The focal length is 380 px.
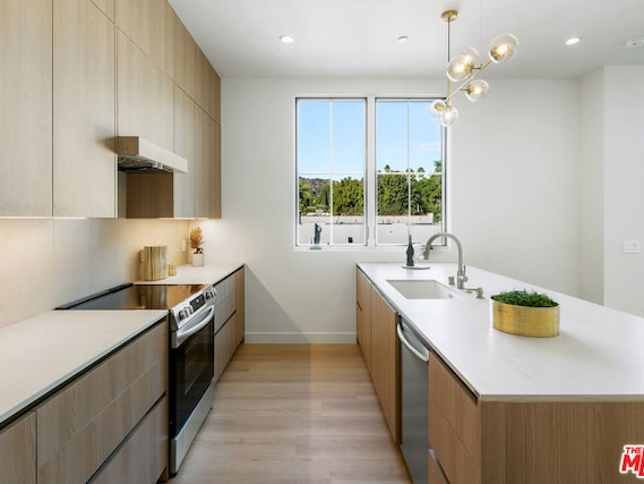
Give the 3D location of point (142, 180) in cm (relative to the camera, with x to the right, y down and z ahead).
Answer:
(-127, -43, 262)

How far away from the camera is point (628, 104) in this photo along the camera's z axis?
3.66 meters

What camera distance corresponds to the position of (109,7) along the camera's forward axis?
1811 millimetres

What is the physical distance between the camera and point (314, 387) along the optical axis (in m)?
2.95

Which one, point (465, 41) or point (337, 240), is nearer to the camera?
point (465, 41)

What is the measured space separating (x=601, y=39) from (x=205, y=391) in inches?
161

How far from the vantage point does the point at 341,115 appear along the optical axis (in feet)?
13.4

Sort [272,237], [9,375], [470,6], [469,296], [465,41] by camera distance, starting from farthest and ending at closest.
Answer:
[272,237]
[465,41]
[470,6]
[469,296]
[9,375]

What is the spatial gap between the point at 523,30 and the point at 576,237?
7.15 feet

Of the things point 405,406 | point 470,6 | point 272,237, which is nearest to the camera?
point 405,406

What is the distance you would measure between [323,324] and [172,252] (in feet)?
5.54

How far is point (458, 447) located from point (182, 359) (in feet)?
4.61

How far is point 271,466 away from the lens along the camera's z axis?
2.01m

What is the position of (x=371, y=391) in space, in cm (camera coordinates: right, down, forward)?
(38, 114, 289)

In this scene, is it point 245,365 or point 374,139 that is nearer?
point 245,365

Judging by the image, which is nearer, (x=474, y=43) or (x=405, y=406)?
(x=405, y=406)

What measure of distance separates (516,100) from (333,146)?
1.94 metres

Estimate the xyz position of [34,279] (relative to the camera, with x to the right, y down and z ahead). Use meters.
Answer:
(-1.32, 0.17, 1.70)

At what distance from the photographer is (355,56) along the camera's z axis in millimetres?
3410

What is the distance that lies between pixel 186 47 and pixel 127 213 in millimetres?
1395

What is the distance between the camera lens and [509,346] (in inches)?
51.0

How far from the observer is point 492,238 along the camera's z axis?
13.1ft

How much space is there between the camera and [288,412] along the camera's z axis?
2561 mm
